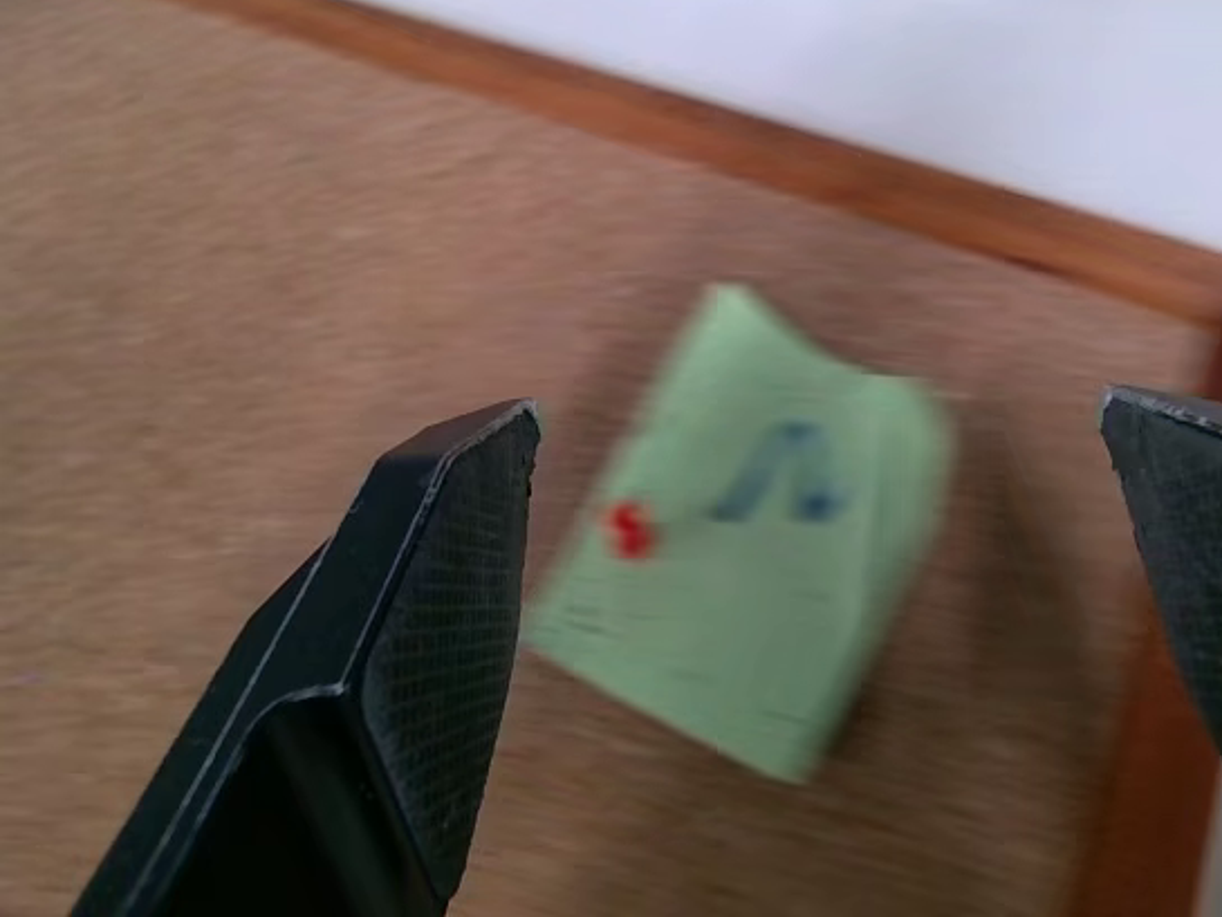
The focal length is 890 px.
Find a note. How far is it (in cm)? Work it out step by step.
Position in the image: (750, 528)
Edge pixels: (656, 719), (848, 364)
Apparent size = √((848 - 656)² + (719 - 364)²) = 404 px
Real size ≈ 7.2 cm
Distance from the camera = focal length · real size / apparent size = 890 · 7.2 / 404 = 15.9 cm
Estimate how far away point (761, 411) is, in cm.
16.2
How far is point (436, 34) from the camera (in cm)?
23.4
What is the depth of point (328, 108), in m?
0.22
